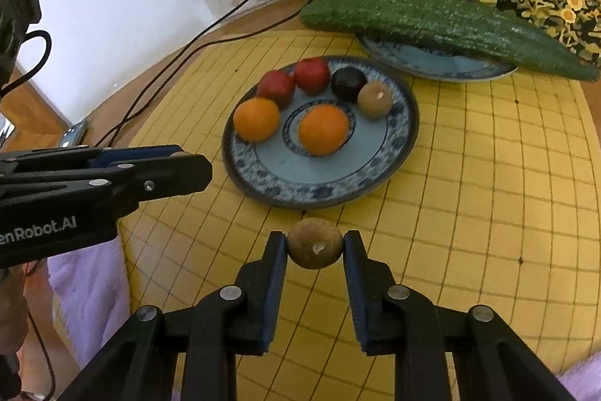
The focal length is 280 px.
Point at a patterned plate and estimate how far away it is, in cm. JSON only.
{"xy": [276, 172], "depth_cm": 19.7}
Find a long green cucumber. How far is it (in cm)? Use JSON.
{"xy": [423, 19], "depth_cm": 19.1}
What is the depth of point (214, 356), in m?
0.05
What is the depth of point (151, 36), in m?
0.35
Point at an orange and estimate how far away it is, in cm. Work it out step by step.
Location: (324, 127)
Opposite edges: (305, 148), (343, 110)
Size in pixels = √((343 - 305)² + (148 - 110)²) = 54 px
Real size ≈ 3.5 cm
Depth = focal length × real size / size in pixels = 280 × 3.5 / 54 = 18.1 cm
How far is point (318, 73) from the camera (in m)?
0.21
